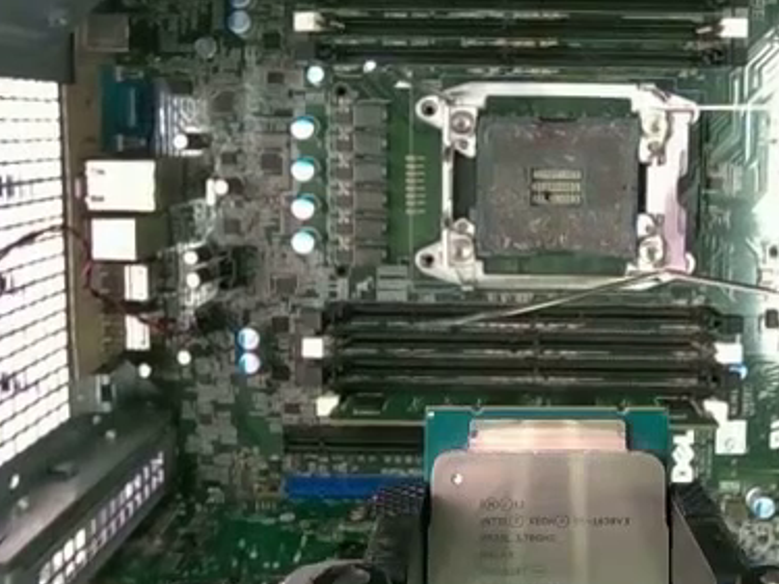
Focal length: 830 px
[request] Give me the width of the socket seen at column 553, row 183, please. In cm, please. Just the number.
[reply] 8.6
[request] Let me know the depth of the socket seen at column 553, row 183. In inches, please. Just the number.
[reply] 11.9
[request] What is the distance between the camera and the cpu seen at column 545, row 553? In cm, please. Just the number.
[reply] 14.7
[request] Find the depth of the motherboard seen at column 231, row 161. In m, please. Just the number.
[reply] 0.302
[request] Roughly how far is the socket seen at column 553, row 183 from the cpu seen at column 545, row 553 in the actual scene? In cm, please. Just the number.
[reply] 16.9
